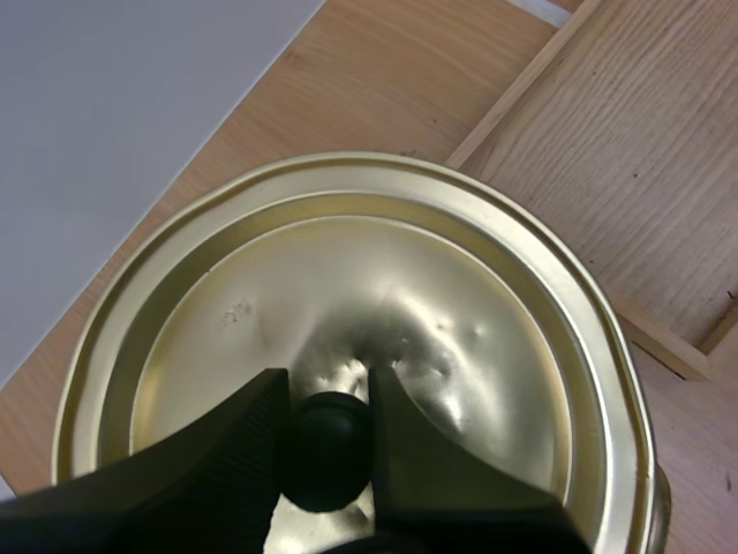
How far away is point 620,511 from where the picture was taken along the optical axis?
11.8 cm

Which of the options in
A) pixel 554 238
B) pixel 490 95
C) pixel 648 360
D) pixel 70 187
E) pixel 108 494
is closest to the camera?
pixel 108 494

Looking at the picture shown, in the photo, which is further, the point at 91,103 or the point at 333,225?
the point at 91,103

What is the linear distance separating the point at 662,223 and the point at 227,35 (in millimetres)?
300

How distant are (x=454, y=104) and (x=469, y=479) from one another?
24.2 centimetres

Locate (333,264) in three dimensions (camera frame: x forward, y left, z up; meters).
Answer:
(0.142, 0.014, 0.003)

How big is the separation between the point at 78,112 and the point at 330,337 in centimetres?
31.4

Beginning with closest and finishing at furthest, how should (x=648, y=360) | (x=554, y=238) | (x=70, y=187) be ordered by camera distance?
(x=554, y=238)
(x=648, y=360)
(x=70, y=187)

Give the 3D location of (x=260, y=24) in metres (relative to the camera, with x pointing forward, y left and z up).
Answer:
(0.306, 0.081, 0.173)

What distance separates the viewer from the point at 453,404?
13.3cm

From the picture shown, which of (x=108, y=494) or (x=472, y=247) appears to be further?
(x=472, y=247)

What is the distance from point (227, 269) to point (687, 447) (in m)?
0.224

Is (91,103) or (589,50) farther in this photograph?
(91,103)

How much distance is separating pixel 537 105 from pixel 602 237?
82 millimetres

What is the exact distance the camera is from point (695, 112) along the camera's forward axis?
0.231 meters

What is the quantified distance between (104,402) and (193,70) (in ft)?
0.850

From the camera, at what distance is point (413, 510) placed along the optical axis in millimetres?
59

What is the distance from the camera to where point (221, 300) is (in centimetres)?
14.5

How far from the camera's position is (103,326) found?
140 millimetres

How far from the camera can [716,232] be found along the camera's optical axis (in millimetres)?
219

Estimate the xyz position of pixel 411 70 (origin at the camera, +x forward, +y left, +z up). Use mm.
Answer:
(279, -21, 128)

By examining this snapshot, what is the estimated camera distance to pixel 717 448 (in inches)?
8.24

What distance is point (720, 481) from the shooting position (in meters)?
0.207
